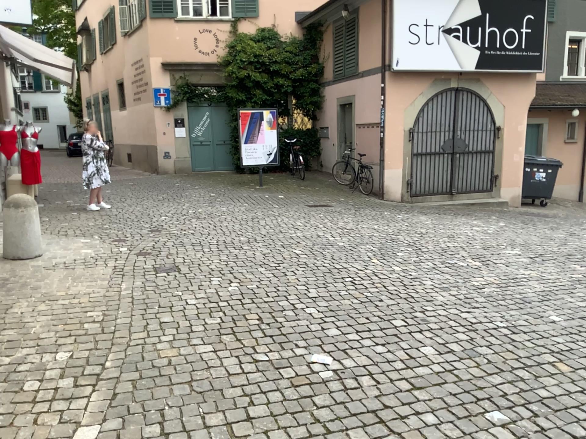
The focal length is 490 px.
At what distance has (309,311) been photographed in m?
3.97

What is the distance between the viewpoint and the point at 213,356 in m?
3.12

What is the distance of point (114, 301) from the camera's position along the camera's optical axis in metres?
4.01

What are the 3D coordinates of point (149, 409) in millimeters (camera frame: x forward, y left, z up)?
(2535, 728, -992)

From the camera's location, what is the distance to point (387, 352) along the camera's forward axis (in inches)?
129

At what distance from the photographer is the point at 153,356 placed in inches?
122

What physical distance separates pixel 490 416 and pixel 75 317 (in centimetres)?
289

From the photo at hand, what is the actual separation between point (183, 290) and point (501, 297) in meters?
2.92

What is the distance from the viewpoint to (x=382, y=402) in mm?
2676

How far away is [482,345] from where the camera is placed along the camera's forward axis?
136 inches

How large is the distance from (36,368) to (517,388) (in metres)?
2.87

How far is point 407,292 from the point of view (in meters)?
4.51

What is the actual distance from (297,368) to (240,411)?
58cm

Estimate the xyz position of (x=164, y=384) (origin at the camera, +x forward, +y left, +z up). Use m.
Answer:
(2.78, 0.71, -0.94)

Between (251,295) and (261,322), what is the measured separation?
632mm

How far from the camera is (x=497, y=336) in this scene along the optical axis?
3.62 metres

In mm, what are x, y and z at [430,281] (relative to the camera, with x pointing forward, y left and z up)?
(4863, -1426, -617)
